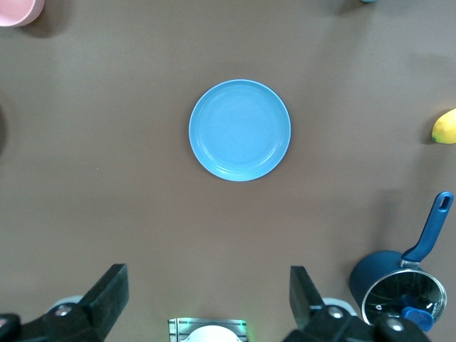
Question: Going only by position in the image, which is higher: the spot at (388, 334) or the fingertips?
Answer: the fingertips

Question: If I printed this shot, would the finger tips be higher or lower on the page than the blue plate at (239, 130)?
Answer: lower

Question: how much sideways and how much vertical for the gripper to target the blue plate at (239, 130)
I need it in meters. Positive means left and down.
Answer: [-0.035, -0.098]

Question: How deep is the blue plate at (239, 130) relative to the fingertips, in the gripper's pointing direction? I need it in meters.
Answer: 0.404

